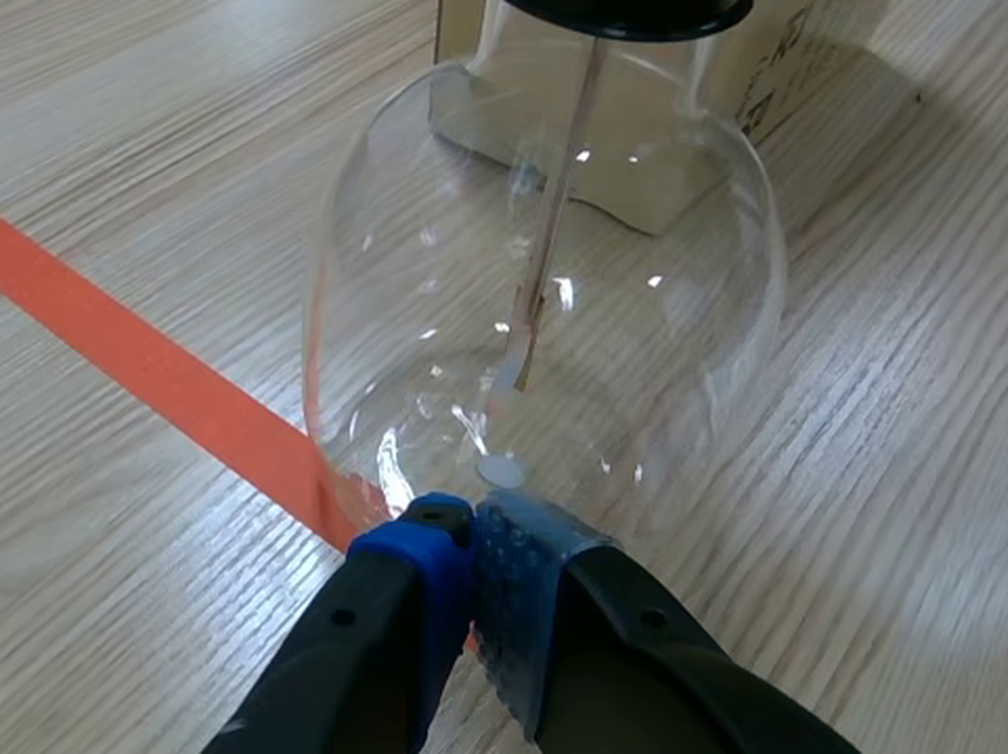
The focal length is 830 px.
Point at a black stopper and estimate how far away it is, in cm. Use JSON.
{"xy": [646, 9], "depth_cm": 10.5}
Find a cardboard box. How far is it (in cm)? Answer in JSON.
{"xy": [805, 28], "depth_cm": 25.4}
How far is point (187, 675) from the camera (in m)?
0.173
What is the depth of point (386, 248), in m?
0.147
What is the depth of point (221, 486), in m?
0.200
